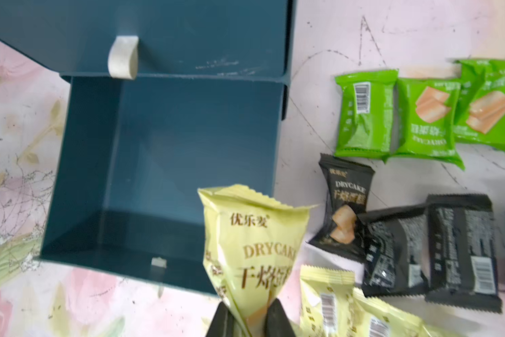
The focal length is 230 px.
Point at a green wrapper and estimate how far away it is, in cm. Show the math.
Pixel: (426, 97)
Edges: (428, 158), (434, 79)
Size in the image = sqrt((434 - 428)**2 + (158 - 79)**2) = 79 px
True size ~ 6.9 cm
Depth = focal length * true size / size in the image = 230 * 6.9 / 79 = 20.1 cm
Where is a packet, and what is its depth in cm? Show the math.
Pixel: (368, 87)
Edges: (366, 72), (366, 157)
Size in the image = 157 - 72 = 85 px
True size ~ 7.5 cm
Depth = focal length * true size / size in the image = 230 * 7.5 / 85 = 20.3 cm
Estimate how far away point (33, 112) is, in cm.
28.0
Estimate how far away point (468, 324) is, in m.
0.19
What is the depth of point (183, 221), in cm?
23.3
